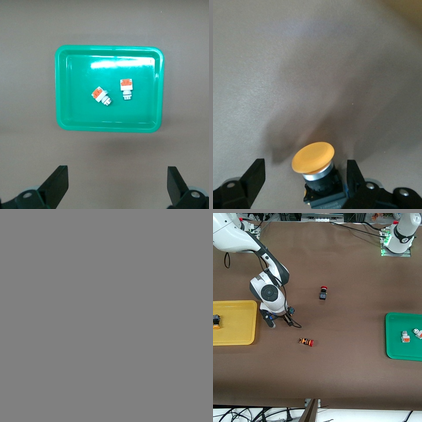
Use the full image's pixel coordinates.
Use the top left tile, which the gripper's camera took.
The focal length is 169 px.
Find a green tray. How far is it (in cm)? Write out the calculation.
Location: (75, 113)
Endpoints: (56, 87), (163, 90)
Apparent size = √((163 - 56)² + (90 - 87)²) = 107 px
Physical size ≈ 33.1 cm
Distance from the camera = focal length × physical size / apparent size = 169 × 33.1 / 107 = 52.3 cm
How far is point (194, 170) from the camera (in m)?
0.573
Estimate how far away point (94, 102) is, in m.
0.555
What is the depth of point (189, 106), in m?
0.547
